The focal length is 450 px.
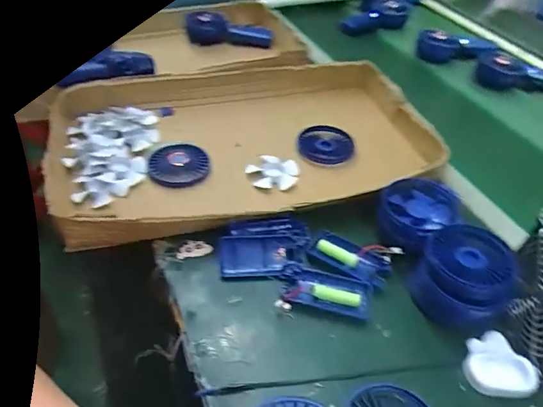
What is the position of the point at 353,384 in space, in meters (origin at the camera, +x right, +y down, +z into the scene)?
(0.077, 0.170, 0.422)

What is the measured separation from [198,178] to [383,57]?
1.725ft

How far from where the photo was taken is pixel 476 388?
0.423 metres

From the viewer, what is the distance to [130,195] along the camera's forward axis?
59.3 centimetres

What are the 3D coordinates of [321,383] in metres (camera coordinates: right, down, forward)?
(0.047, 0.168, 0.420)

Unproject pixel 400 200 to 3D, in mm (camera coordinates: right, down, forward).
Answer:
(156, -3, 544)

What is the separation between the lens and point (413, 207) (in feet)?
1.757

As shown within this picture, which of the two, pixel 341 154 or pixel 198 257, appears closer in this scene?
pixel 198 257

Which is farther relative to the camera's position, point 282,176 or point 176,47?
point 176,47

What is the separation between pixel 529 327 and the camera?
1.436 feet

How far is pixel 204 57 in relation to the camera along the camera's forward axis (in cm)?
91.3

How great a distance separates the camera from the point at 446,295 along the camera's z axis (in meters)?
0.440

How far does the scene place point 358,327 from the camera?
1.519 ft

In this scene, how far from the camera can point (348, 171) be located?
65.0cm

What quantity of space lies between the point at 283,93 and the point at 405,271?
40.4 centimetres

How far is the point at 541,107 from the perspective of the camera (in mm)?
941

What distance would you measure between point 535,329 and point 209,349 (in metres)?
0.315

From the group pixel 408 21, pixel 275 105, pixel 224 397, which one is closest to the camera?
pixel 224 397

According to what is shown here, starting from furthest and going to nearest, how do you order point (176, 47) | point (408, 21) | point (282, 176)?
1. point (408, 21)
2. point (176, 47)
3. point (282, 176)

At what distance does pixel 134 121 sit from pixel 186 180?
0.136 m

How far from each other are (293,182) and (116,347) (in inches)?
34.29

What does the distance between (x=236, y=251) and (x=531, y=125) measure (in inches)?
32.32

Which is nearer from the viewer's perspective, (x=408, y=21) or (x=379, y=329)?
(x=379, y=329)
